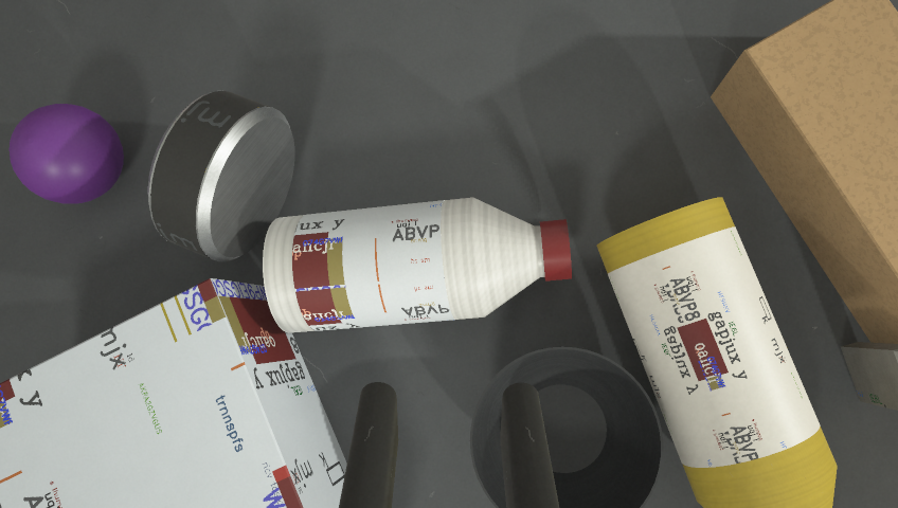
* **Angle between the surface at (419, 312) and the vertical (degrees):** 30
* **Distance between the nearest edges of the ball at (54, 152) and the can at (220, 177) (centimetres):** 5.8
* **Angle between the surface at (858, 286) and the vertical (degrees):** 0
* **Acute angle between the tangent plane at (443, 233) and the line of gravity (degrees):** 71
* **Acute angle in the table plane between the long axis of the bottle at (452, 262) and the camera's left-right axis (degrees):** 4
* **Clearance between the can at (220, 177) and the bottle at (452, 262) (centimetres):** 1.5
